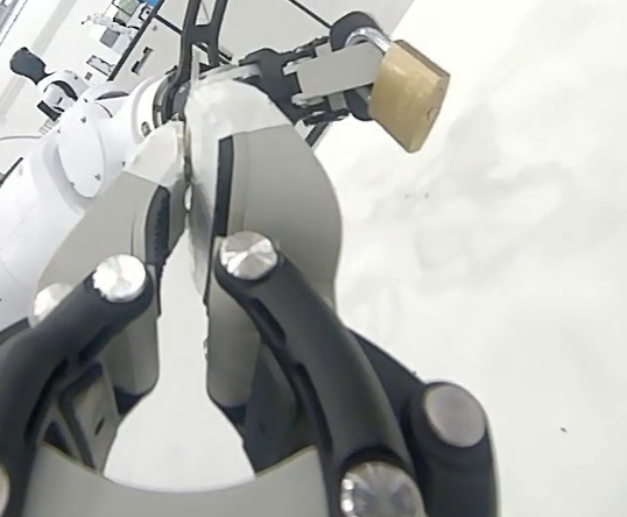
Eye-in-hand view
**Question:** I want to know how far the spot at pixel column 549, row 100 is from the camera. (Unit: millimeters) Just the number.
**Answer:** 376

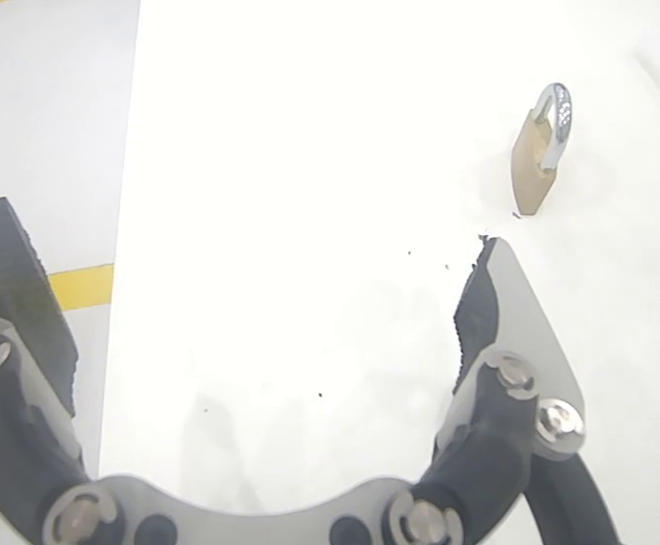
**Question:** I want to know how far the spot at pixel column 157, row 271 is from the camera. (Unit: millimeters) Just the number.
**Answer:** 266

